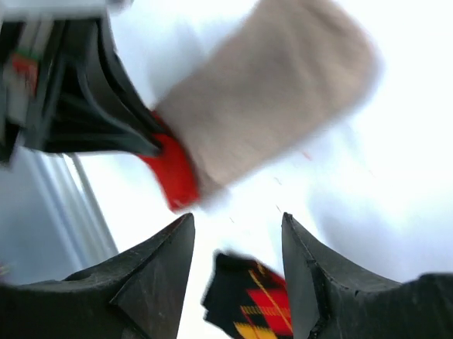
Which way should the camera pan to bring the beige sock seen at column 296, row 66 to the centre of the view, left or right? right
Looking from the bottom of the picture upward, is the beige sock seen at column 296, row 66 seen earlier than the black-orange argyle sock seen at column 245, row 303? no
